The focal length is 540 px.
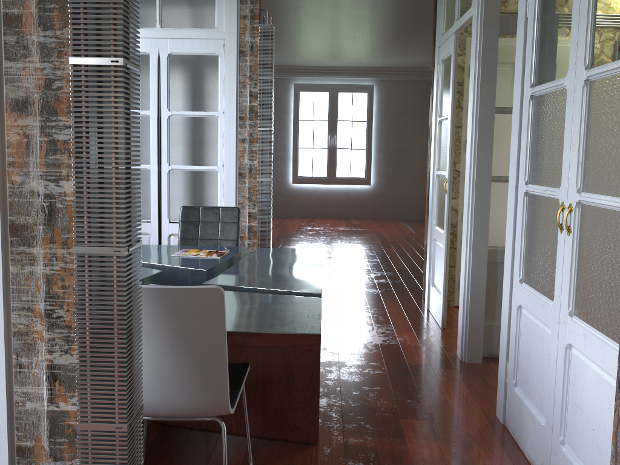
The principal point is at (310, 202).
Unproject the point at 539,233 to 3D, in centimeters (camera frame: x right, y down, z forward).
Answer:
(98, 13, 229)

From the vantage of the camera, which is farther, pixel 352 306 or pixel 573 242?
pixel 352 306

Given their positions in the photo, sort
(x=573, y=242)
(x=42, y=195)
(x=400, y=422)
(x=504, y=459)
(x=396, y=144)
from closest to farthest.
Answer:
(x=42, y=195) < (x=573, y=242) < (x=504, y=459) < (x=400, y=422) < (x=396, y=144)

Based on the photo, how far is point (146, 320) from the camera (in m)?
1.56

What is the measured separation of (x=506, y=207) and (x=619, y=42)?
6.00ft

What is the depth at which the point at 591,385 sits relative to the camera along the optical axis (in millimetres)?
1809

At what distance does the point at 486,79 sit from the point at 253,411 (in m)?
2.30

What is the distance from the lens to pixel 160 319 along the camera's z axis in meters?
1.56

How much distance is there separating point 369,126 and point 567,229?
8.77 meters

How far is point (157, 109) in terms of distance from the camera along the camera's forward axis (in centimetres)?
426

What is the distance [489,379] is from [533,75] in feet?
5.85

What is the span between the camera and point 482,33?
3.22 metres

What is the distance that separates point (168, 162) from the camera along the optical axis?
4310 millimetres

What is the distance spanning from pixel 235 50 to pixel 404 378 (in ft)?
8.88

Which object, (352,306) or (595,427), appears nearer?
(595,427)

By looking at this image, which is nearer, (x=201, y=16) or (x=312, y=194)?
(x=201, y=16)

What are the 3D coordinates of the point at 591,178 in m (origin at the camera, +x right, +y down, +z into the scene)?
(0.97, -0.08, 1.85)

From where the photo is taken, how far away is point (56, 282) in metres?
1.18

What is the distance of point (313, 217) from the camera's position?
10910mm

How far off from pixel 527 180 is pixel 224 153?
250 cm

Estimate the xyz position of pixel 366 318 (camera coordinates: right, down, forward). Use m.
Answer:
(0.45, 0.93, 4.27)

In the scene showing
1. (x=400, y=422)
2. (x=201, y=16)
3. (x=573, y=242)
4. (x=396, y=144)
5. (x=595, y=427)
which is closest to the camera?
(x=595, y=427)

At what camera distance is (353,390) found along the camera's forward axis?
2974 millimetres
